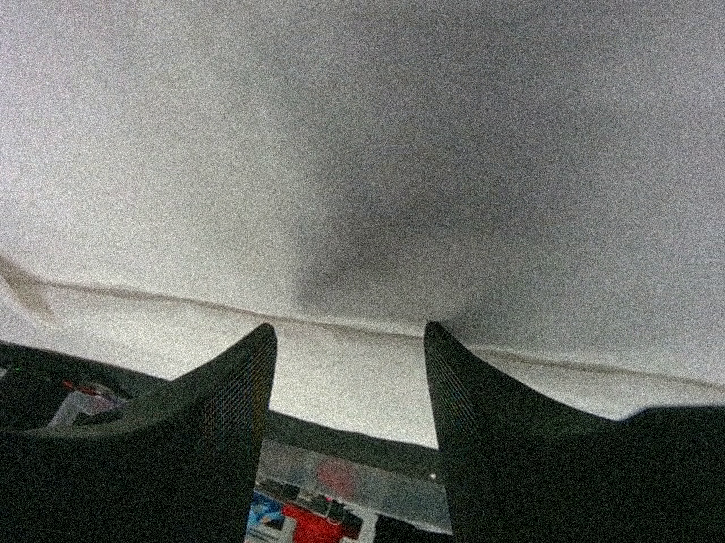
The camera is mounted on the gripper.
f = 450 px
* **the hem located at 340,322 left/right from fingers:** left 3 mm
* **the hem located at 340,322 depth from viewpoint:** 163 mm
